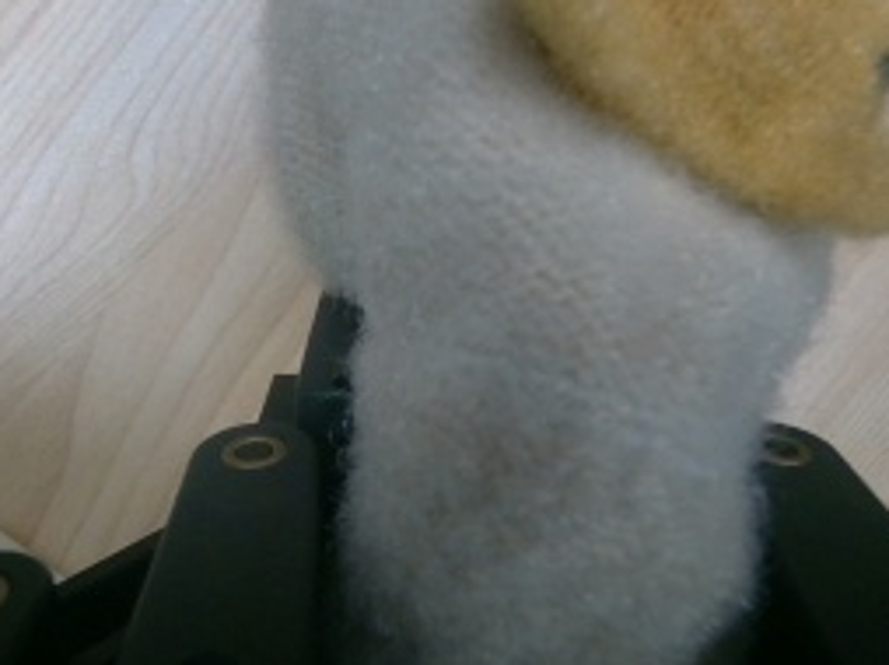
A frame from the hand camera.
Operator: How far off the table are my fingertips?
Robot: 12.8 centimetres.
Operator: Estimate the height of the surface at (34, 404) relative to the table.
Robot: 0.0 centimetres.
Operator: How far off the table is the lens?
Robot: 23.8 centimetres.
